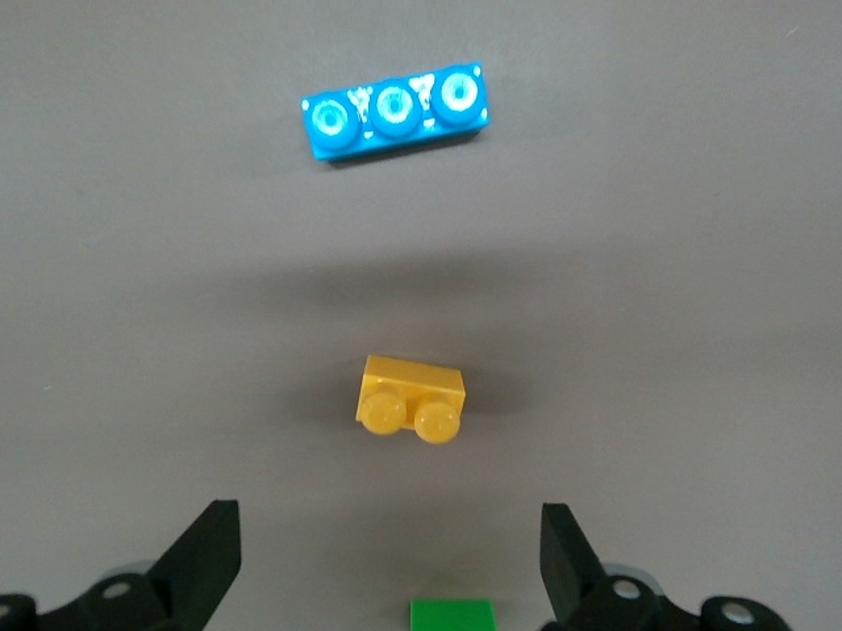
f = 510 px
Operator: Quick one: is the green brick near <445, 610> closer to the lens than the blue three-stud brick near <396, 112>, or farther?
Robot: Farther.
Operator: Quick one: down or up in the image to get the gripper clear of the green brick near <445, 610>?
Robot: Up.
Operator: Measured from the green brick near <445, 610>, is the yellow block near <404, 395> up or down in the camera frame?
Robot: Up.
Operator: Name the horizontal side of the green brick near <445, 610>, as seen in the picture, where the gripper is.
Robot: Left.
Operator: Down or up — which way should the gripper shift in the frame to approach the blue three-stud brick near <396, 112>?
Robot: Up.
